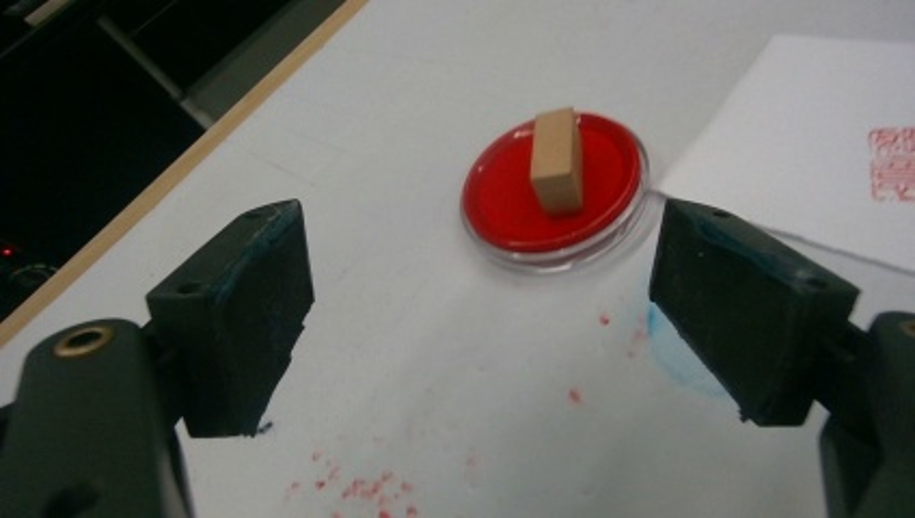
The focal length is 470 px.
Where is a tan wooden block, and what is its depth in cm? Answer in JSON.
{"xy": [557, 137], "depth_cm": 17.3}
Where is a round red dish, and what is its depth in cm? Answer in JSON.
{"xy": [506, 219], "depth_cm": 19.4}
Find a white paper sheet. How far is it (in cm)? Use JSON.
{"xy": [799, 160], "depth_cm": 16.9}
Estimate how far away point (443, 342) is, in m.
0.188
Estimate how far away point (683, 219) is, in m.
0.095
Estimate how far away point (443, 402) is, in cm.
17.3
